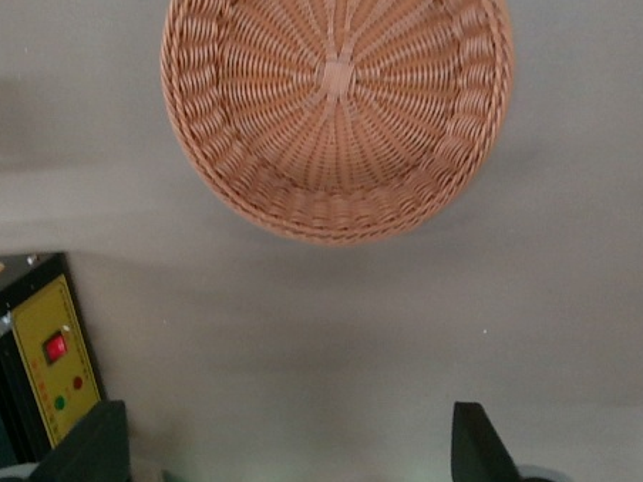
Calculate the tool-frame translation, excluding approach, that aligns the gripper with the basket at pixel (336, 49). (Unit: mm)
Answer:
Right by 15 millimetres and up by 160 millimetres
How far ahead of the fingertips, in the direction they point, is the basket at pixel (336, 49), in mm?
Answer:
Roughly 360 millimetres
